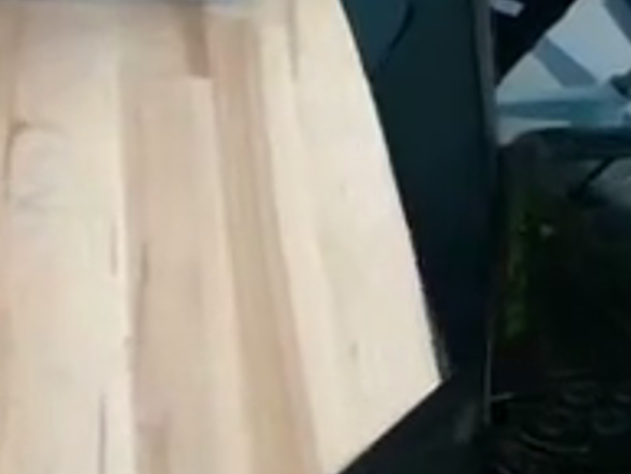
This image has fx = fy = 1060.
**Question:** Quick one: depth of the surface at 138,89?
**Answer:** The camera is 50.6 cm from the surface at 138,89.

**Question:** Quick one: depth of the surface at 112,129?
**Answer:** The camera is 48.8 cm from the surface at 112,129.

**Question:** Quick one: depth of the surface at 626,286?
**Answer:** The camera is 9.3 cm from the surface at 626,286.

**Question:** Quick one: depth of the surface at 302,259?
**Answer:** The camera is 49.3 cm from the surface at 302,259.

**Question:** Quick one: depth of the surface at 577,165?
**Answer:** The camera is 10.7 cm from the surface at 577,165.

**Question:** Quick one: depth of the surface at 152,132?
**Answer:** The camera is 49.5 cm from the surface at 152,132.

